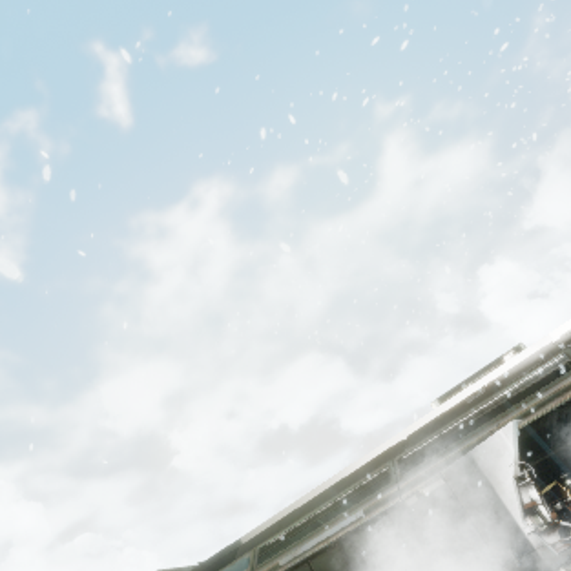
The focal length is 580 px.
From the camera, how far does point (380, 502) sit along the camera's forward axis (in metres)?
10.2

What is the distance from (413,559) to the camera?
917 cm

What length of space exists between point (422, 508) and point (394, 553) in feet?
2.93

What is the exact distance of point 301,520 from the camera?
37.7 ft

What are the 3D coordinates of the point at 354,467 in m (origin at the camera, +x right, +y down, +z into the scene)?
(1.58, 4.41, 13.38)

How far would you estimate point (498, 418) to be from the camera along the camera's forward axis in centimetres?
995

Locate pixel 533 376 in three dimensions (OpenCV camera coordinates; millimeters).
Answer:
(4382, 1786, 10837)

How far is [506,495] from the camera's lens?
8538 mm

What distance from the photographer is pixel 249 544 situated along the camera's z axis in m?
13.6

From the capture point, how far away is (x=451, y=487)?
9152 mm

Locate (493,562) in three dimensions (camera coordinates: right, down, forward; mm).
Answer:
(3191, 4377, 8794)

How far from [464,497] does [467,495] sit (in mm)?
76

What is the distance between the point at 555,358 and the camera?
33.9 ft

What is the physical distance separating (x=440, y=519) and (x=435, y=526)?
158 mm

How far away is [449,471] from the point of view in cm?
921
